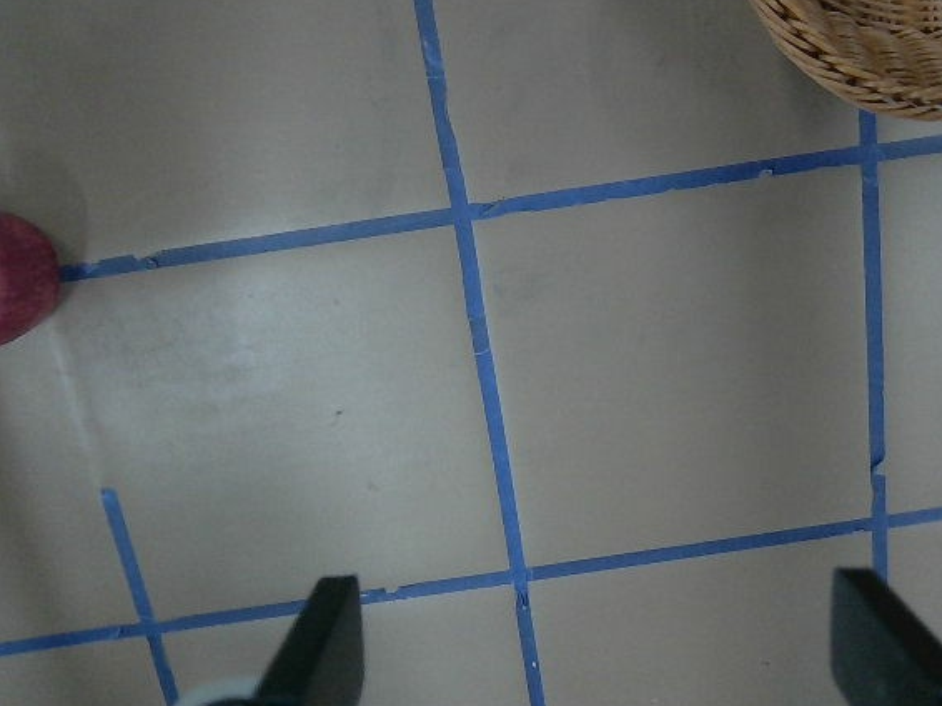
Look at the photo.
Tell me how far the end effector's fingertips are from the apple.
A. 389 millimetres B. 220 millimetres C. 689 millimetres
Answer: A.
